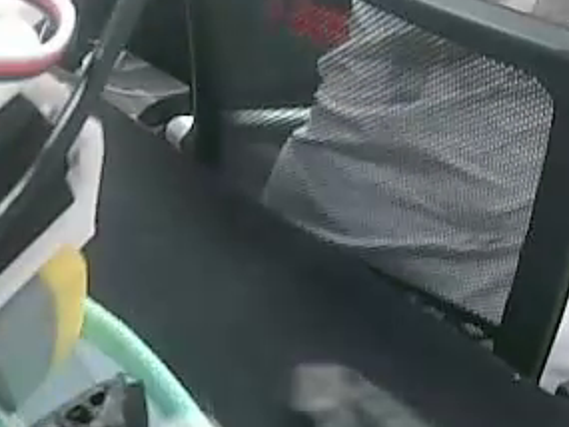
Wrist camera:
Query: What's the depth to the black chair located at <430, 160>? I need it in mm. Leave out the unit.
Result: 604
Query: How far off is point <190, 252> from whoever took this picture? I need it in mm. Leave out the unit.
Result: 527
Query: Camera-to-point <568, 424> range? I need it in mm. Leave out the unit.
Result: 490
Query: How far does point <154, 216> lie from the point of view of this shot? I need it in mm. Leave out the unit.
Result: 548
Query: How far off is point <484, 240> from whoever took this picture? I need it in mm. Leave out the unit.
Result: 596
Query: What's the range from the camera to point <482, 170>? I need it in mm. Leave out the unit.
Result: 581
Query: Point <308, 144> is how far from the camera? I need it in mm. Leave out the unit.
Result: 683
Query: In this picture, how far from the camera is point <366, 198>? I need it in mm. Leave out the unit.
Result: 653
